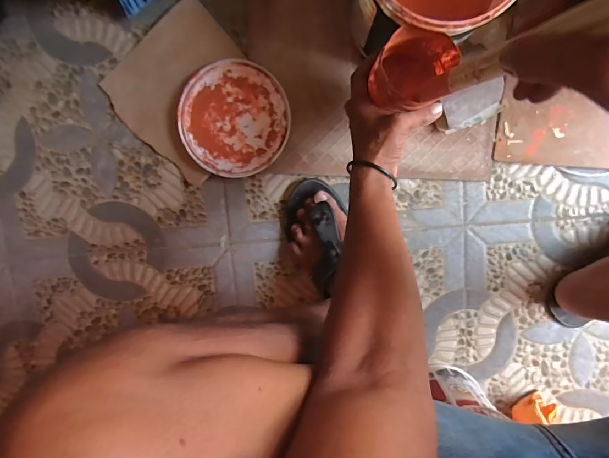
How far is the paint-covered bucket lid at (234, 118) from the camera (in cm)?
56.8
